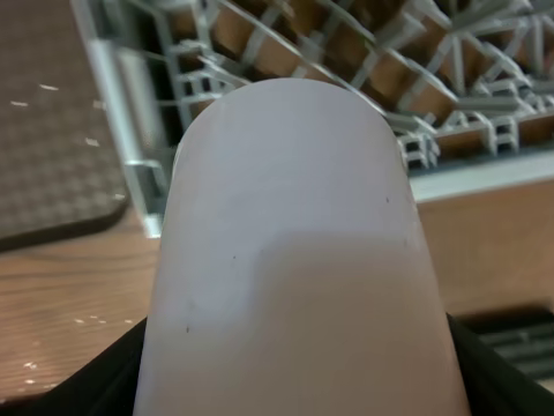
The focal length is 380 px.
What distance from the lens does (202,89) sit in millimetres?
278

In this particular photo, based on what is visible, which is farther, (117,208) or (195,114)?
(117,208)

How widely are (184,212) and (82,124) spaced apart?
0.27 meters

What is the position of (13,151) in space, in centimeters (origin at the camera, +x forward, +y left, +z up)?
(31.1, 21.6, 4.6)

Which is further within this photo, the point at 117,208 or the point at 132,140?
the point at 117,208

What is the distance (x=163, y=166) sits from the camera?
0.23 metres

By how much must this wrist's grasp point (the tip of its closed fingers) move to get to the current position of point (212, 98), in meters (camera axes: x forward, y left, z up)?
(0.184, 0.050, 0.115)

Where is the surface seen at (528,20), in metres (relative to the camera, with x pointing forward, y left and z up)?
(0.250, -0.173, 0.129)

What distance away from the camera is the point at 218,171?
0.07 meters

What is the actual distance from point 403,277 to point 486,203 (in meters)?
0.29

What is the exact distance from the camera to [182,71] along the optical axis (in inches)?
10.93

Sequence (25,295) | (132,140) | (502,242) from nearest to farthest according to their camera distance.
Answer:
1. (132,140)
2. (502,242)
3. (25,295)

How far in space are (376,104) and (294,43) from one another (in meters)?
0.07

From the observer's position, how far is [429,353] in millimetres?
58

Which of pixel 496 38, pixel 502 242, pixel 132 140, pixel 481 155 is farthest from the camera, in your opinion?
pixel 502 242

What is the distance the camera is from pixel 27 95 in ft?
0.97

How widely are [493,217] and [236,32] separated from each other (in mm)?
253

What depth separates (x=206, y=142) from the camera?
0.08 meters

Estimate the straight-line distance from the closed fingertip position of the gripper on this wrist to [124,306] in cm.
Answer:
29.7

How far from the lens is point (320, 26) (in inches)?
10.50

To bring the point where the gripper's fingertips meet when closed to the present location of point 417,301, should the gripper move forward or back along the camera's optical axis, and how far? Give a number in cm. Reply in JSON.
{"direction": "back", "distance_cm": 3.3}

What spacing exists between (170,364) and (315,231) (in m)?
0.03

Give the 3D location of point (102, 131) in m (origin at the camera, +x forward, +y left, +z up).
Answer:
(0.301, 0.139, 0.061)

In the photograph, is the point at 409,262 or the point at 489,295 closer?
the point at 409,262

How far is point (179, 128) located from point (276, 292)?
0.25 meters

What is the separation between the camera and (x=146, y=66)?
0.24 metres

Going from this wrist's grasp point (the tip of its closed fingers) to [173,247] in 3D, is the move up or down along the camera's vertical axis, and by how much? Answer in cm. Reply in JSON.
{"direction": "up", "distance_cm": 2.7}
